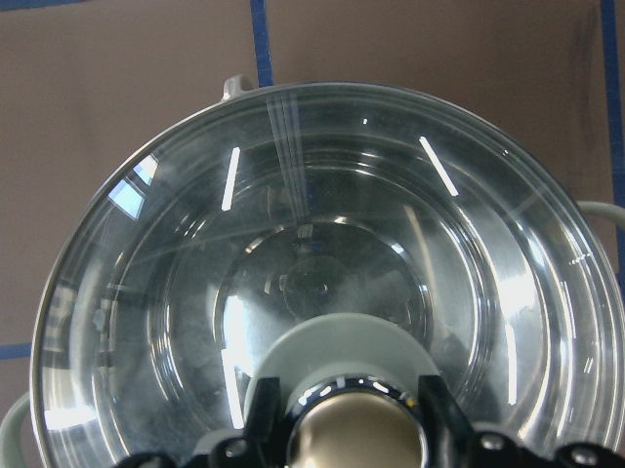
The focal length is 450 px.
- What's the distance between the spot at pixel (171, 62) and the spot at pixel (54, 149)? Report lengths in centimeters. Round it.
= 10
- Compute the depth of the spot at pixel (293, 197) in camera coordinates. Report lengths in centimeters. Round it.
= 23
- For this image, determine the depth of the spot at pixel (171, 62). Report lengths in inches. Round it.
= 12
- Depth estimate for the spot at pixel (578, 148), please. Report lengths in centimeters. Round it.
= 32
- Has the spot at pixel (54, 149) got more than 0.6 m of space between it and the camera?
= no
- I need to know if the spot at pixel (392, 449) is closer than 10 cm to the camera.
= no
